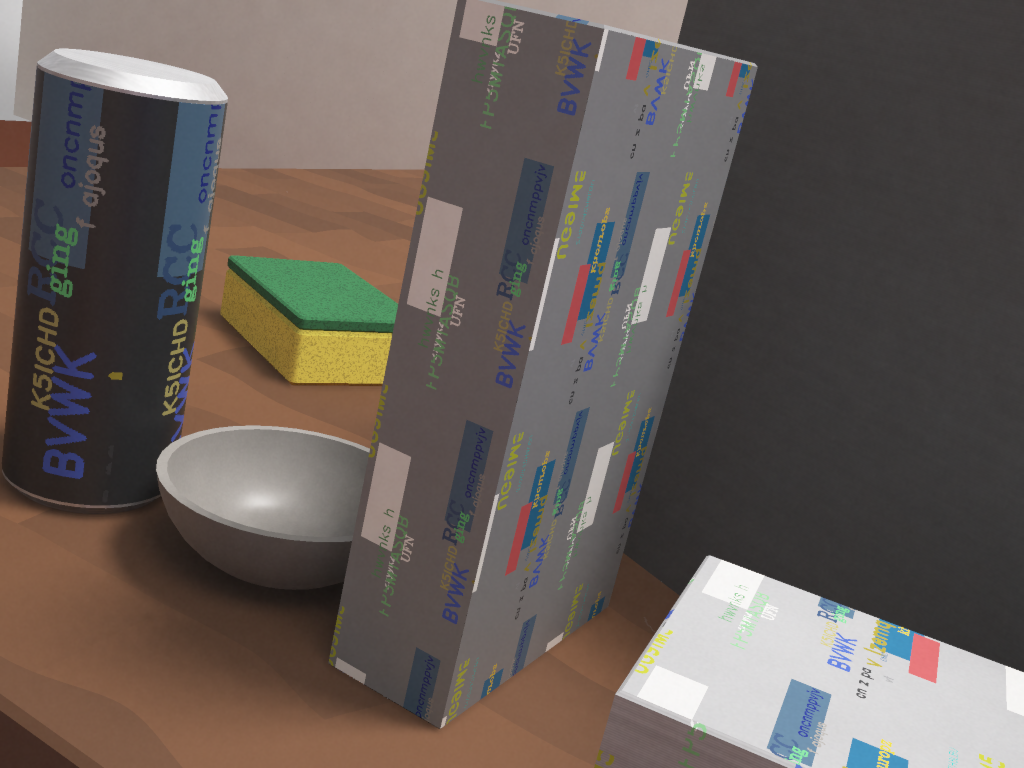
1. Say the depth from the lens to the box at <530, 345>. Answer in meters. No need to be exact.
0.25
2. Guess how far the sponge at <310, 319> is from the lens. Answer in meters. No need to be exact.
0.49
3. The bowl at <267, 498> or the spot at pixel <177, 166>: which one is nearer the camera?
spot at pixel <177, 166>
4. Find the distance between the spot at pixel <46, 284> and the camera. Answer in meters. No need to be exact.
0.32
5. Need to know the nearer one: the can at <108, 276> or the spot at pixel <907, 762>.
spot at pixel <907, 762>
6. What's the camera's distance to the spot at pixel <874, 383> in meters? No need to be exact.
0.32
